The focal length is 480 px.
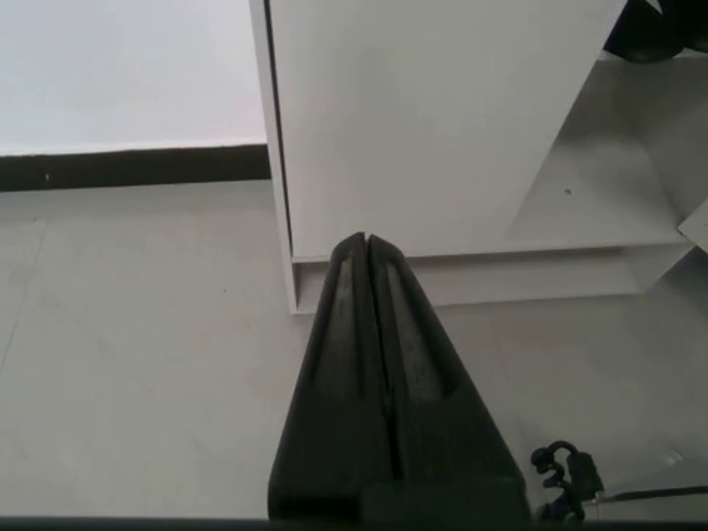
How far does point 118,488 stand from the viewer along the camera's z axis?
22.65 inches

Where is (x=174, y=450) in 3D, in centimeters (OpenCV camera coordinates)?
(-23.5, 24.1, 60.6)

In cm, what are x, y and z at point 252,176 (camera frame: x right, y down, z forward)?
(-18.0, -15.6, 83.5)

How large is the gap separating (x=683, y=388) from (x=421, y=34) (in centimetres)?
65.3

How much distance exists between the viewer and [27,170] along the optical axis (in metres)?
0.765

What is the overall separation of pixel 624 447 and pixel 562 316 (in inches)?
7.89

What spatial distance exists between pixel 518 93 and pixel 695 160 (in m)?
0.367

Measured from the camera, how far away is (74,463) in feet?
1.921

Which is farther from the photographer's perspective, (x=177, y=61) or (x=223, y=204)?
(x=223, y=204)

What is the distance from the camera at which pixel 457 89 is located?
1.394ft

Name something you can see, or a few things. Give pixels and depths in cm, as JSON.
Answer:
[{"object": "grey floor", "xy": [78, 354], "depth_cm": 66.3}]

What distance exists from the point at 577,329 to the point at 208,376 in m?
0.558

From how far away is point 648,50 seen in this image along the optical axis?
47.5 cm

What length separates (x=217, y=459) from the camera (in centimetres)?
60.5

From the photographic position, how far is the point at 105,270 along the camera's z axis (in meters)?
0.738

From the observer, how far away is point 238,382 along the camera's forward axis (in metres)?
0.663

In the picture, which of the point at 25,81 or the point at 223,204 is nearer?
the point at 25,81
